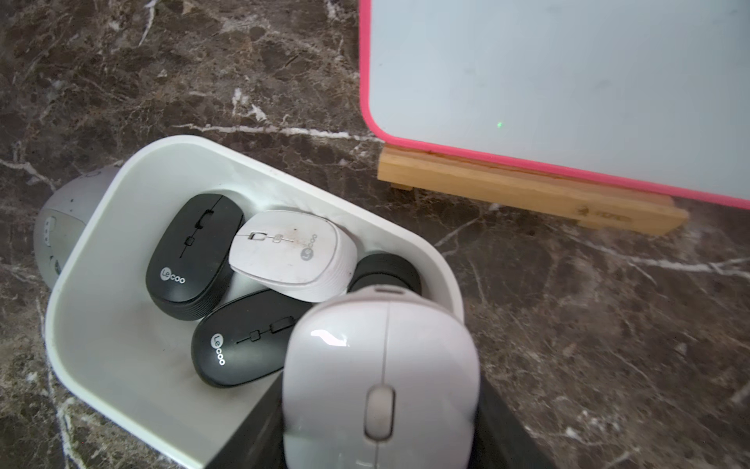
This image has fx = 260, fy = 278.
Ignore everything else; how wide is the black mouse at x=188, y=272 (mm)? Around 61 mm.
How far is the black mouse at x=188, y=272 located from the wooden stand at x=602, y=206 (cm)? Around 29.0 cm.
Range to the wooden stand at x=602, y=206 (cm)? Around 16.5 cm.
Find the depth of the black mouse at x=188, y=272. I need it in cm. Around 19.9 cm.
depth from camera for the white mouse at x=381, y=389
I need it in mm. Around 72 mm.
